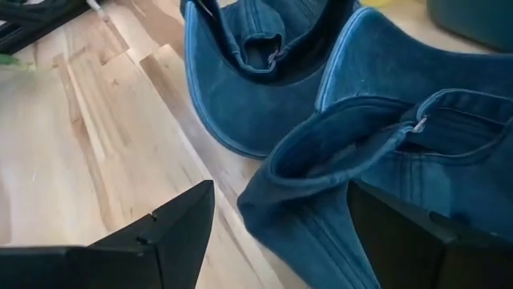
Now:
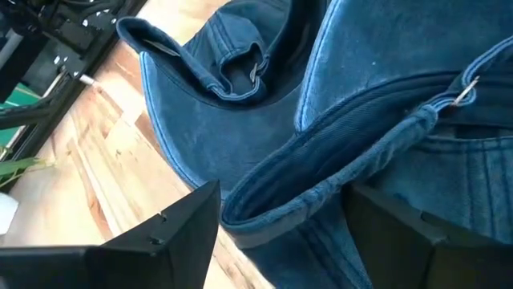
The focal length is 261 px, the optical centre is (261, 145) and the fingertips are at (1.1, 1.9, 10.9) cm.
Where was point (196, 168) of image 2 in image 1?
[210, 109]
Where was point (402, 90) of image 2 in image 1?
[376, 105]
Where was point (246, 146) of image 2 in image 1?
[249, 109]
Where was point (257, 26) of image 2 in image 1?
[284, 22]
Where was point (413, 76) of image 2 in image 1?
[382, 98]
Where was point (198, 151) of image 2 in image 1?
[213, 97]
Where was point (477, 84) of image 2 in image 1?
[425, 120]
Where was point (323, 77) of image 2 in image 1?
[336, 78]
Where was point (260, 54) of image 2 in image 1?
[280, 45]
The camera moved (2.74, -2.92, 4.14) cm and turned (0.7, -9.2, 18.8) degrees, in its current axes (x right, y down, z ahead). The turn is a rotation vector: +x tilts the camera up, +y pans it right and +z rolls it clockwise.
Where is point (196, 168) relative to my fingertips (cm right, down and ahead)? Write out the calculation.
Match in image 1: (210, 109)
Lens distortion: small
With the camera's turn undone = (210, 109) rotated by (-0.7, 9.2, -18.8) degrees = (244, 124)
Shift in x = 244 - 196 = 48 px
Pixels from centre = 244 - 261 = -17 px
Depth = (focal length × move right - pixels from centre × move ahead) / shift = (261 × 2.74 - (-17) × 4.14) / 48 = (715.14 - (-70.38)) / 48 = 785.52 / 48 = 16.4 cm
Right of the camera = (x - centre x) × depth / focal length = (196 - 261) × 16.4 / 261 = -4.1 cm
Down from the camera = (y - centre y) × depth / focal length = (168 - 145) × 16.4 / 261 = 1.4 cm
From the fingertips = (right, down, depth) - fingertips = (-4.1, 1.4, 16.4) - (1.1, 1.9, 10.9) = (-5.2, -0.5, 5.5) cm
Between the fingers? no
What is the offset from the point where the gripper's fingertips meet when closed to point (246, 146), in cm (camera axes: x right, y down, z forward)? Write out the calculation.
Match in image 1: (249, 109)
Lens distortion: small
With the camera's turn undone = (249, 109) rotated by (-0.7, 9.2, -18.8) degrees = (280, 111)
Shift in y = 111 - 146 = -35 px
Pixels from centre = 111 - 145 = -34 px
Depth = (focal length × move down - pixels from centre × move ahead) / shift = (261 × (-2.92) - (-34) × 4.14) / (-35) = (-762.12 - (-140.76)) / (-35) = -621.36 / (-35) = 17.8 cm
Right of the camera = (x - centre x) × depth / focal length = (246 - 261) × 17.8 / 261 = -1.0 cm
Down from the camera = (y - centre y) × depth / focal length = (146 - 145) × 17.8 / 261 = 0.1 cm
From the fingertips = (right, down, depth) - fingertips = (-1.0, 0.1, 17.8) - (1.1, 1.9, 10.9) = (-2.1, -1.8, 6.9) cm
Between the fingers? no
